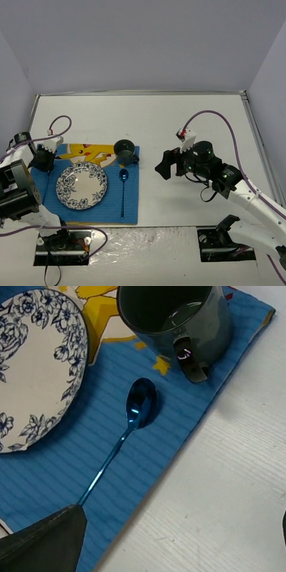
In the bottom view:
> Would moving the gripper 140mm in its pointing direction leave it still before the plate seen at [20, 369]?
Yes.
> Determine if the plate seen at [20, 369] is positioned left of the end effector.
Yes.
